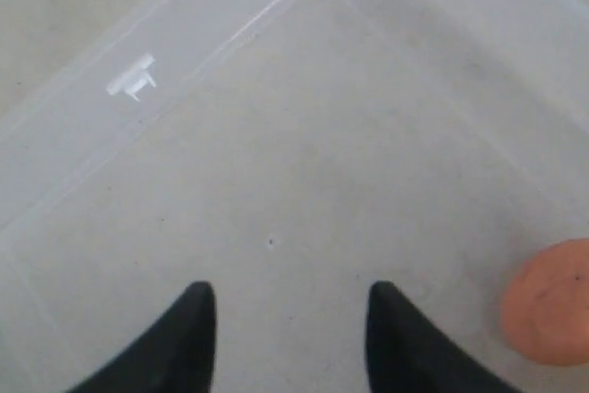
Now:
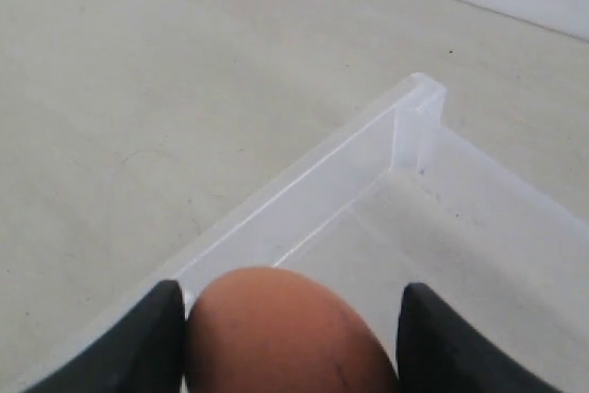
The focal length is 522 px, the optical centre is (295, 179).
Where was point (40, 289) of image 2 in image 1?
[25, 67]
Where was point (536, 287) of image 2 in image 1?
[507, 60]
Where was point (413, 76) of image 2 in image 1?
out of view
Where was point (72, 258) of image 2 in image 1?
[51, 37]
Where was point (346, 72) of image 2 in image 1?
out of view
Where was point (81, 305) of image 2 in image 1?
[64, 82]
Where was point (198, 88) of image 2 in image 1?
out of view
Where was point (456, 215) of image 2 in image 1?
out of view
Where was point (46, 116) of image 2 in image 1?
out of view
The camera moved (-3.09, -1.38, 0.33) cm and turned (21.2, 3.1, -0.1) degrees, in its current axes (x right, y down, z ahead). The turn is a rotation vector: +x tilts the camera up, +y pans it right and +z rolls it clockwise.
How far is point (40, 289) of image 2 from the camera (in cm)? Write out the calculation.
Same point in image 1: (25, 67)
Lens distortion: small
Corrected for the turn = (25, 67) rotated by (-21.2, -3.1, 0.1) degrees = (-9, 262)
Parallax in x = -9 − 40 = -49 px
Pixels from centre = -9 − 295 = -304 px
Depth = (focal length × move right − pixels from centre × move ahead) ÷ parallax = (522 × (-3.09) − (-304) × 0.33) ÷ (-49) = (-1612.98 − (-100.32)) ÷ (-49) = -1512.66 ÷ (-49) = 30.9 cm
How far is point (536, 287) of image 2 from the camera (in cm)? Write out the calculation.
Same point in image 1: (507, 60)
Lens distortion: small
Corrected for the turn = (507, 60) rotated by (-21.2, -3.1, 0.1) degrees = (472, 256)
Parallax in x = 472 − 536 = -64 px
Pixels from centre = 472 − 295 = 177 px
Depth = (focal length × move right − pixels from centre × move ahead) ÷ parallax = (522 × (-3.09) − 177 × 0.33) ÷ (-64) = (-1612.98 − 58.41) ÷ (-64) = -1671.39 ÷ (-64) = 26.1 cm
